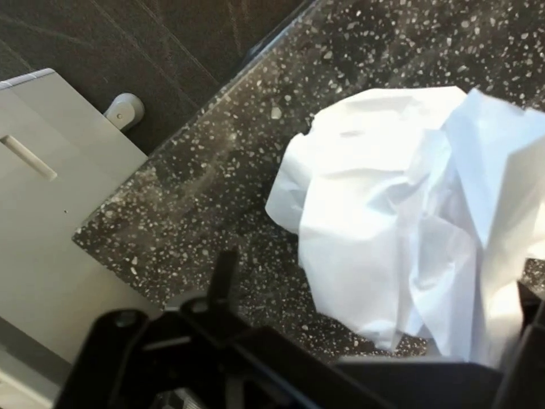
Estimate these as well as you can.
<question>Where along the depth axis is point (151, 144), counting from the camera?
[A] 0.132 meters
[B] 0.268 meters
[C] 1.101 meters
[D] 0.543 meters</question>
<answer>[C]</answer>
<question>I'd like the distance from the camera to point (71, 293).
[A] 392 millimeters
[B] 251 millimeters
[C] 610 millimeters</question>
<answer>[C]</answer>
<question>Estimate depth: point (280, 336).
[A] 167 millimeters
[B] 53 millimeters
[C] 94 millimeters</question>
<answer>[C]</answer>
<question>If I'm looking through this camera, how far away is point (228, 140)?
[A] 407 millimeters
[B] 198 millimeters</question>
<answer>[B]</answer>
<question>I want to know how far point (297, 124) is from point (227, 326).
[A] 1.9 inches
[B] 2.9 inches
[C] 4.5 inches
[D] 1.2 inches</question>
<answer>[C]</answer>
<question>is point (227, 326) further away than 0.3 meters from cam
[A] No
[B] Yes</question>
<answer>[A]</answer>
